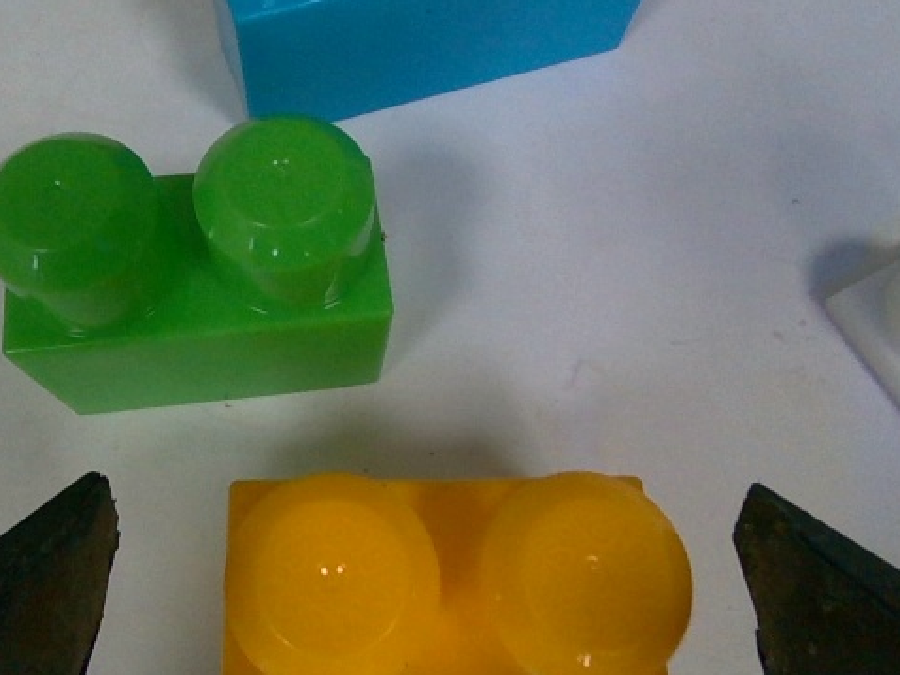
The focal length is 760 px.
In the end effector's own frame, reaching the green brick takes a move of 1.3 in left, 0.8 in up and 1.3 in forward.
The end effector points straight at the yellow block after shifting 0.1 in right and 0.4 in down.
